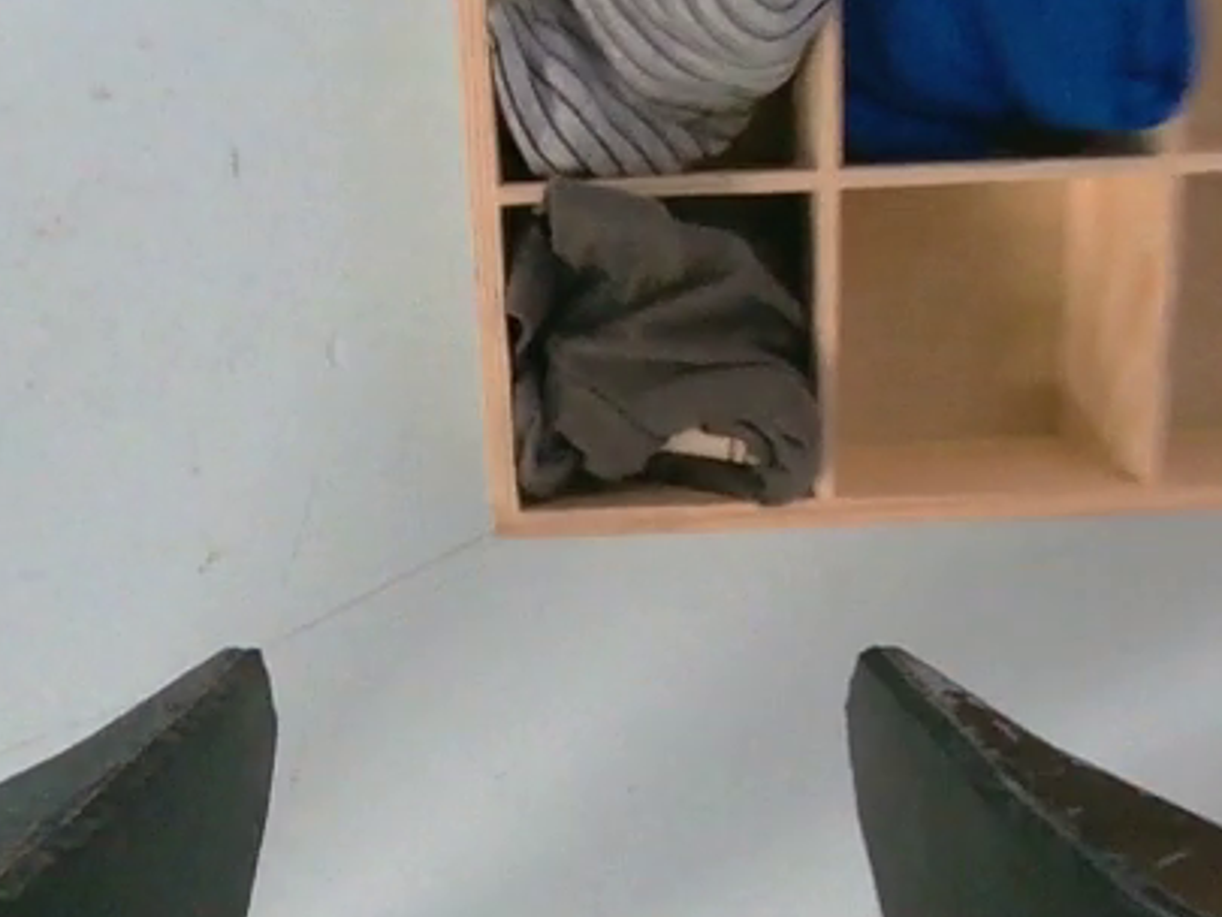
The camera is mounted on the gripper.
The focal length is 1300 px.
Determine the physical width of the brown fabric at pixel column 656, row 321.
65 mm
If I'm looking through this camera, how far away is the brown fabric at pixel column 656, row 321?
283 mm
